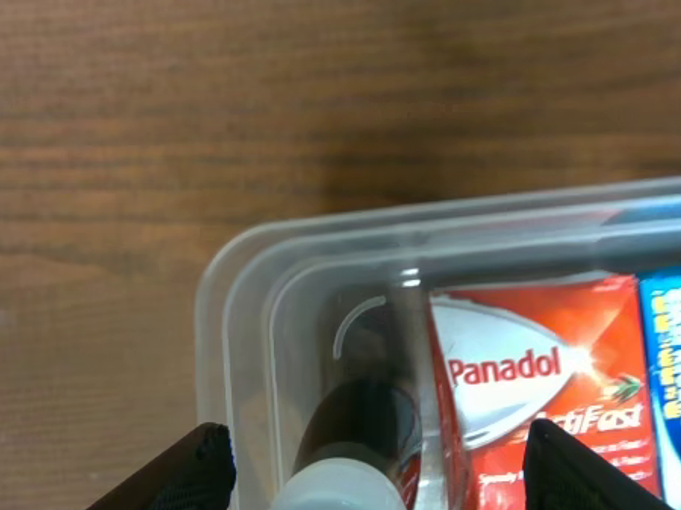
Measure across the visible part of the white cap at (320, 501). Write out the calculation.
Real span ≈ 2.4 cm
Endpoints: (274, 501), (401, 501)
Span in the image = 401 − 274 = 127 px
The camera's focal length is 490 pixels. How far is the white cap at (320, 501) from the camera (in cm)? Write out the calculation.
Distance from the camera = focal length × real span ÷ span in the image = 490 × 2.4 ÷ 127 = 9.3 cm
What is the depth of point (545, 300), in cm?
16.2
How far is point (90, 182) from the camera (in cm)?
21.3
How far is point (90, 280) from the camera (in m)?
0.210
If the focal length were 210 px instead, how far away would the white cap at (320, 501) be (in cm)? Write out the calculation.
Distance from the camera = focal length × real span ÷ span in the image = 210 × 2.4 ÷ 127 = 4.0 cm
